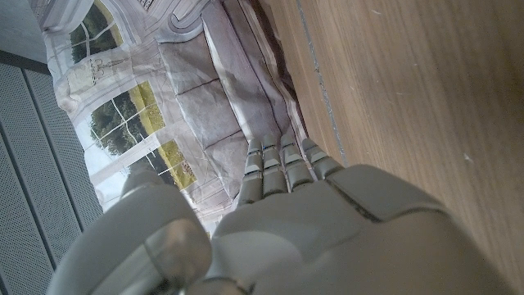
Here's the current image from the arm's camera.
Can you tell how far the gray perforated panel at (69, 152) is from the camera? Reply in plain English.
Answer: About 1265 millimeters from the camera.
